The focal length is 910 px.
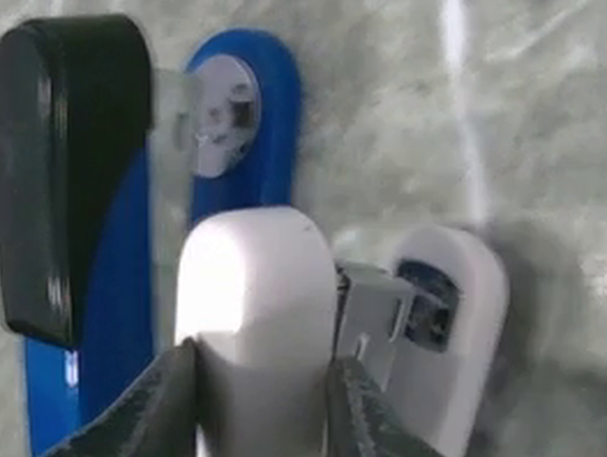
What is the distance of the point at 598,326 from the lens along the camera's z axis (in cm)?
15.5

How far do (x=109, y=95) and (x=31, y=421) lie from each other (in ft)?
0.231

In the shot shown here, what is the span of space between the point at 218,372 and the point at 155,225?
5.8 cm

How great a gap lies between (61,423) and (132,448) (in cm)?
8.9

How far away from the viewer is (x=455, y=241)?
0.535 ft

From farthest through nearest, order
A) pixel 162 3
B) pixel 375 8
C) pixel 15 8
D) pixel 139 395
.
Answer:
pixel 15 8 → pixel 162 3 → pixel 375 8 → pixel 139 395

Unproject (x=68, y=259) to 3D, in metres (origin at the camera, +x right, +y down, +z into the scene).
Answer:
(-0.045, 0.006, 0.173)

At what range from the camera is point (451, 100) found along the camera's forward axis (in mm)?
179

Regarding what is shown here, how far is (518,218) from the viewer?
0.167 meters

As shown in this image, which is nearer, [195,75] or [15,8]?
[195,75]

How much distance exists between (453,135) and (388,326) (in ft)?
0.145

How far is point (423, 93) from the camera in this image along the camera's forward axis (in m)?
0.184

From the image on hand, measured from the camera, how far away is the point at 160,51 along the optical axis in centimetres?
24.2

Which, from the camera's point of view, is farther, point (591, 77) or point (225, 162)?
point (225, 162)

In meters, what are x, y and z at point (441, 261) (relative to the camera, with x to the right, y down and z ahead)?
(0.025, 0.006, 0.164)

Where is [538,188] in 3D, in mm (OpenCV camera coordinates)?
(43, -7, 165)

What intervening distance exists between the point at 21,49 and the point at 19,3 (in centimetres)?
13.1

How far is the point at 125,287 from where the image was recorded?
7.11 inches

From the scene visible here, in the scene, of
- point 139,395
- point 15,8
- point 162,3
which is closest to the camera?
point 139,395

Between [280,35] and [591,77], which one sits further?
[280,35]

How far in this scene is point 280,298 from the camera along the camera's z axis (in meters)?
0.133

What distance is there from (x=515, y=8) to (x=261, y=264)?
0.245 ft

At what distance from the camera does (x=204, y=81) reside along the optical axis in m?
0.212
